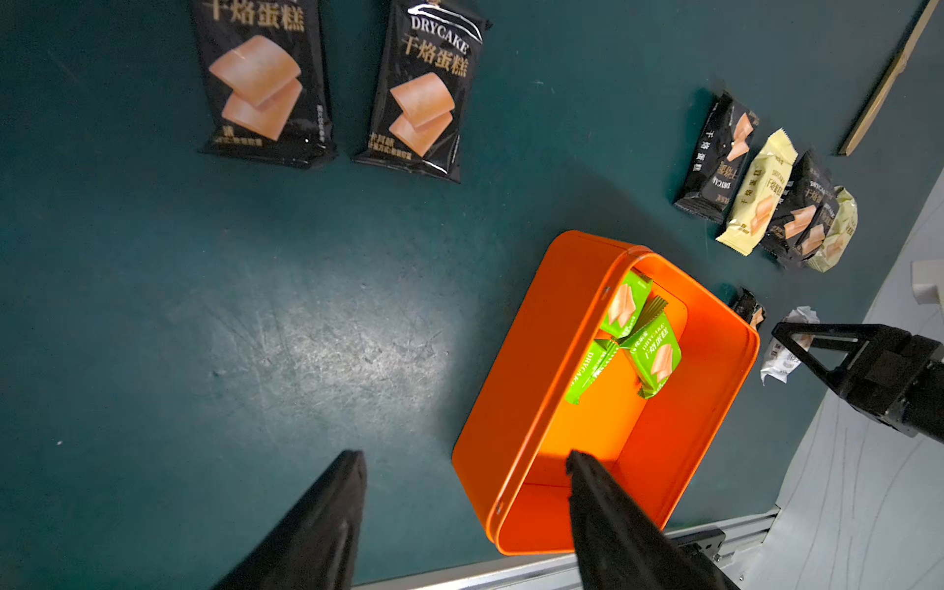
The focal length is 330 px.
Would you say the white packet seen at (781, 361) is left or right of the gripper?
right
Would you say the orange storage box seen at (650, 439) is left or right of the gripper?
right
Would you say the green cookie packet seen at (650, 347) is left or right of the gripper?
right
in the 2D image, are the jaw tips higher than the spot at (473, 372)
no
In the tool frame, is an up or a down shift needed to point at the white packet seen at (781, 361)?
down
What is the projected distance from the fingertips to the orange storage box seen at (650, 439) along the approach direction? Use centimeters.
14.0 cm
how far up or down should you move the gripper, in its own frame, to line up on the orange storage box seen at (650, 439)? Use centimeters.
15.5 cm down
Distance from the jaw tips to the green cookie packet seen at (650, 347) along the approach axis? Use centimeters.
14.9 cm
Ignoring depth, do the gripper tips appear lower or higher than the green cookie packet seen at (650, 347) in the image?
lower
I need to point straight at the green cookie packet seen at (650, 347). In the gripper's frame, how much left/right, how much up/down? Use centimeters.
14.4 cm right; 6.9 cm down
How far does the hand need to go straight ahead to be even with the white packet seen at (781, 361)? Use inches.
8.2 in
